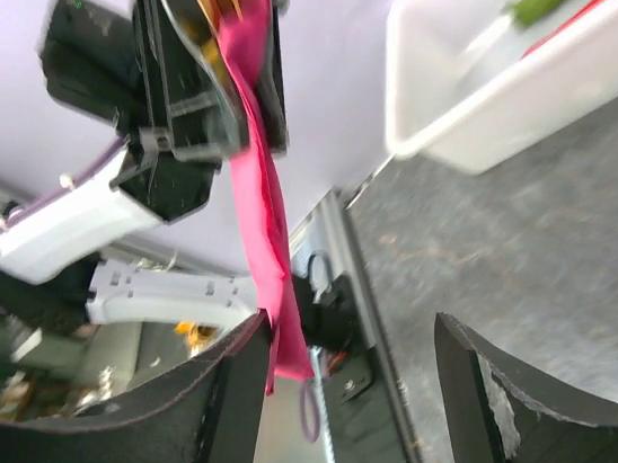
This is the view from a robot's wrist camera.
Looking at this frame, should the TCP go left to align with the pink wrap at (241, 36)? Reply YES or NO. YES
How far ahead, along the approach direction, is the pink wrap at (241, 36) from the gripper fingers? About 123 millimeters.
